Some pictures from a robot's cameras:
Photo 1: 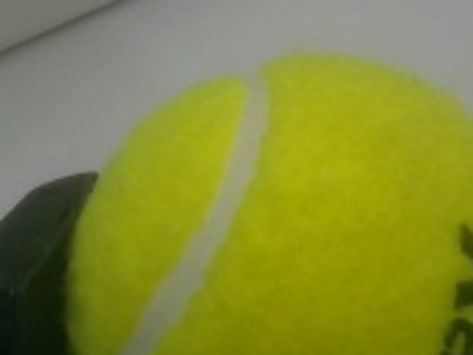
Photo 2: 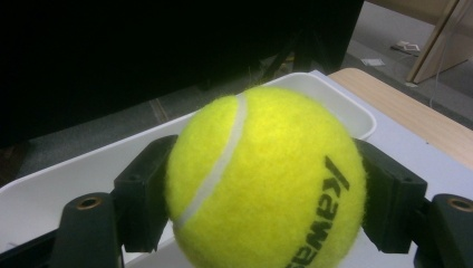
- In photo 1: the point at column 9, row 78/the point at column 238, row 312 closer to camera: The point at column 238, row 312
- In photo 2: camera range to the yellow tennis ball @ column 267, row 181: 5 centimeters
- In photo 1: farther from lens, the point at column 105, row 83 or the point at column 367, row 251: The point at column 105, row 83
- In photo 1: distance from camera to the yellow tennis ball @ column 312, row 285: 6 centimeters
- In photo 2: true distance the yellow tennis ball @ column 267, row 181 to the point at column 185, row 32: 112 centimeters
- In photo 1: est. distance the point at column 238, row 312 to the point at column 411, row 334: 2 centimeters
